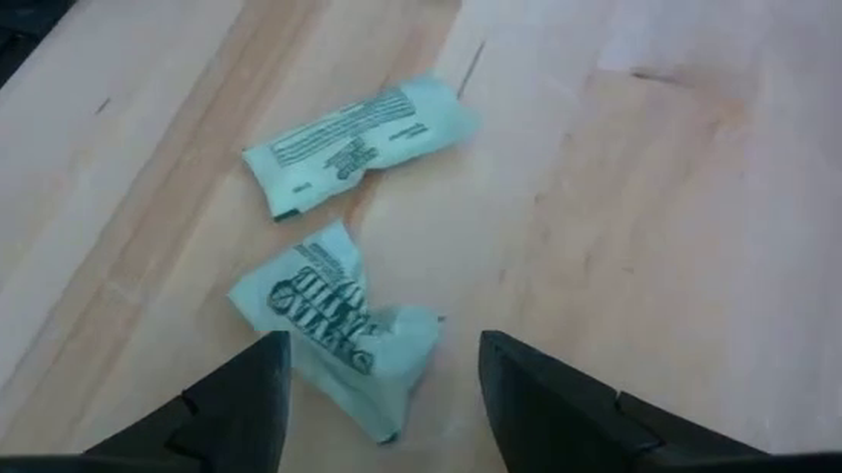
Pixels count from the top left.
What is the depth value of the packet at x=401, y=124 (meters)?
~0.142 m.
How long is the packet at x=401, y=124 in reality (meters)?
~0.062 m.
